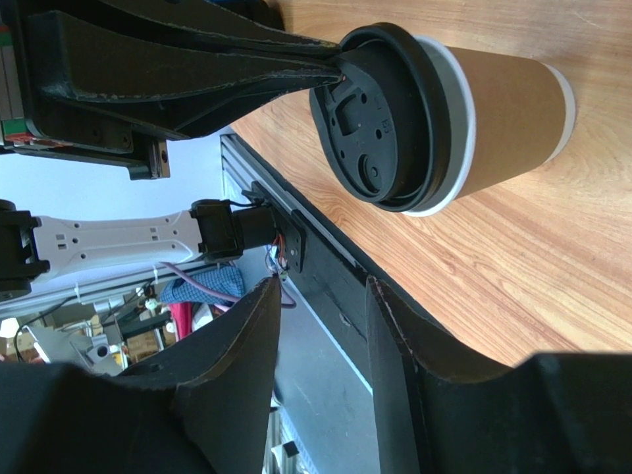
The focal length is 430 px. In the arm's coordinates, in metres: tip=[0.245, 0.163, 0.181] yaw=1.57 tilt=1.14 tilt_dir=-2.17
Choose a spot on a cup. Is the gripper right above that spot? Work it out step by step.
Cup: at (501, 109)
Spot straight below the gripper: (603, 212)
Error right in the image ≈ -0.015 m
Error up in the image ≈ 0.055 m
Image right, in the arm's axes = (cos(yaw), sin(yaw)) = (cos(1.57), sin(1.57)) = (0.001, 1.000)
Image up, in the arm's axes = (-sin(yaw), cos(yaw)) = (-1.000, 0.001)
Move = error right * image right + error up * image up = -0.015 * (0.001, 1.000) + 0.055 * (-1.000, 0.001) = (-0.055, -0.015) m
New position = tip + move = (0.245, 0.163) + (-0.055, -0.015) = (0.190, 0.148) m
Distance to move = sqrt((-0.055)^2 + (-0.015)^2) = 0.057 m
Lined up (within 0.02 m)? 0.057 >= 0.02, so no
